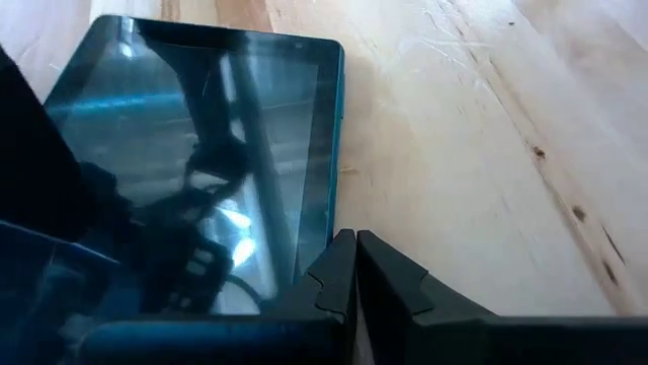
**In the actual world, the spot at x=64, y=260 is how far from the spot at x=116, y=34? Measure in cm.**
Around 10.7 centimetres.

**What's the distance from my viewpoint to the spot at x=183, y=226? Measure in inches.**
Around 4.7 inches.

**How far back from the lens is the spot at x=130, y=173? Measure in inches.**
Around 5.0 inches.

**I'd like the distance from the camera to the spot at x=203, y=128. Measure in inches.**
Around 5.4 inches.

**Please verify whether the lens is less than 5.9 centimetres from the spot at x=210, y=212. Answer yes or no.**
No.

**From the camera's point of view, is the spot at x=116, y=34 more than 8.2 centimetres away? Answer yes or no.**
Yes.

